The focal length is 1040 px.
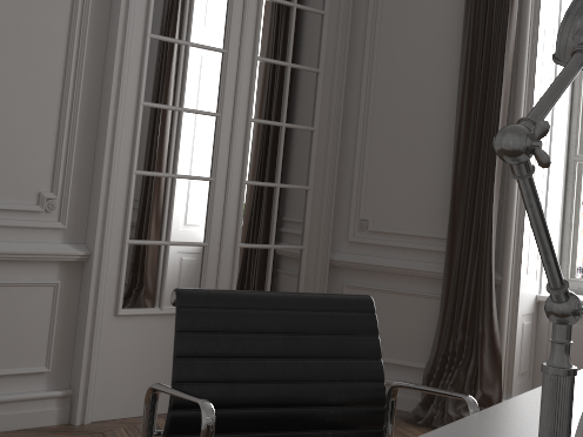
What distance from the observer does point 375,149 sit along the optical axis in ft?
19.6

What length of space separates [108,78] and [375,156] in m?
1.73

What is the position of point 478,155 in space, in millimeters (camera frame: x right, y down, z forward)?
(1016, -338, 5570)

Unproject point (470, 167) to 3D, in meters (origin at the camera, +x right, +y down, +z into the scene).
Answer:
(0.97, -0.28, 5.58)

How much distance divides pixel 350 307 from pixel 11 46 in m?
2.80

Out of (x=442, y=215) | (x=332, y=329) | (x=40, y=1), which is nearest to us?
(x=332, y=329)

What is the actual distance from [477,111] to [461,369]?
4.52 ft

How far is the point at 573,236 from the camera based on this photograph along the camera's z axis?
6170 millimetres

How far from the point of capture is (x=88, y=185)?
4955 mm

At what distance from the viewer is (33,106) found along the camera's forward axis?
186 inches

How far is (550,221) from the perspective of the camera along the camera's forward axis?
19.3 ft

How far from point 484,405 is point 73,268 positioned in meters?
2.18

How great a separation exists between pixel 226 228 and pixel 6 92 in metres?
1.38

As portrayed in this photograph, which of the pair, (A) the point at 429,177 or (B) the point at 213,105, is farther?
(A) the point at 429,177

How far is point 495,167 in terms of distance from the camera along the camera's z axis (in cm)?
551

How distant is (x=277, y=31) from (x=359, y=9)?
67 centimetres

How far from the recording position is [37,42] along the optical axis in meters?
4.70

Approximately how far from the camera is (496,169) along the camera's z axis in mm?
5457

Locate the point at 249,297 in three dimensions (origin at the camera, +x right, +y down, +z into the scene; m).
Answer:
(-0.09, 0.17, 2.27)

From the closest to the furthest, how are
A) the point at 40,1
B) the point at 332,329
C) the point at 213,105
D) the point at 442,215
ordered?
the point at 332,329
the point at 40,1
the point at 213,105
the point at 442,215

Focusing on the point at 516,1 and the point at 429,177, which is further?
the point at 429,177

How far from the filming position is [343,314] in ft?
7.72
